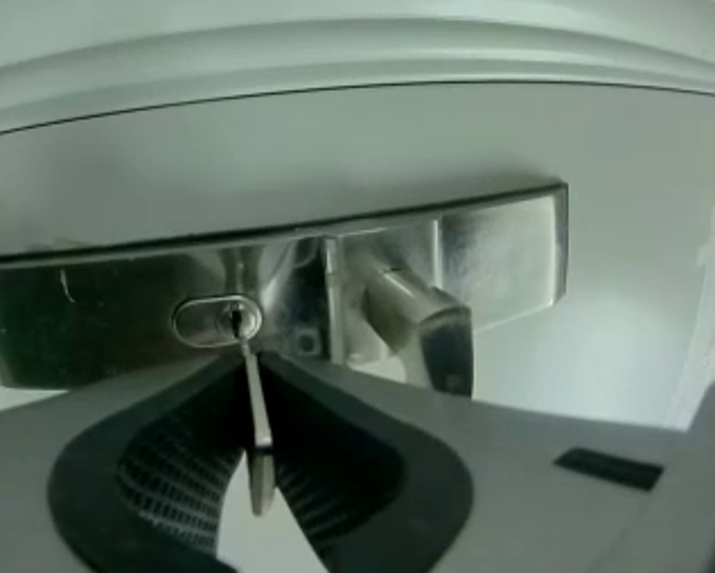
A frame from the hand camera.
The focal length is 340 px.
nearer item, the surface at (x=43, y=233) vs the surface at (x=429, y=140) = The surface at (x=43, y=233)
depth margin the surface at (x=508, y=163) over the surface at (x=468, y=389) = 0.03 metres
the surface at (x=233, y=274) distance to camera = 0.13 metres
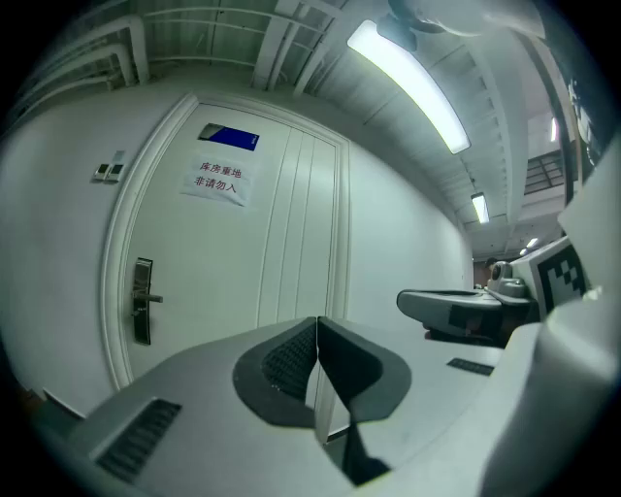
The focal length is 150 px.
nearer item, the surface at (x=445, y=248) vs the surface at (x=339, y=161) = The surface at (x=339, y=161)
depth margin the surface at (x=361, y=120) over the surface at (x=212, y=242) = 0.55 metres
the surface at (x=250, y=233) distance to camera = 0.58 metres
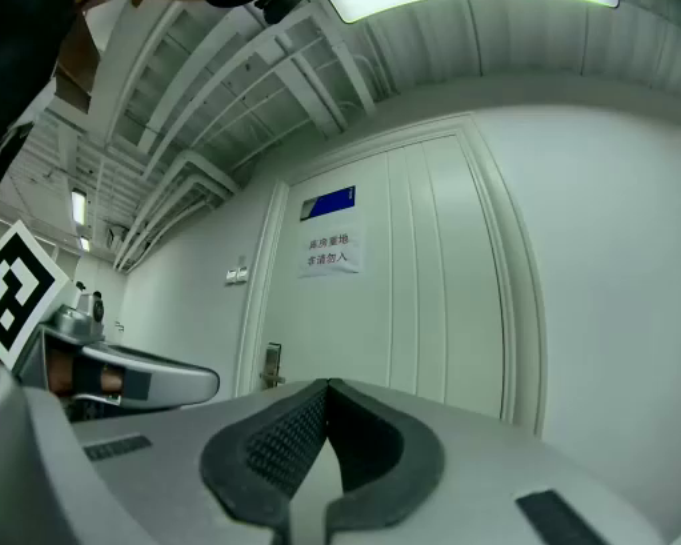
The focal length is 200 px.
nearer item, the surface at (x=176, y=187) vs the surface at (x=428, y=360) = The surface at (x=428, y=360)
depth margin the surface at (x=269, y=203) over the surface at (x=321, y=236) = 0.28 metres
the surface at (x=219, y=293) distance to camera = 1.14 metres
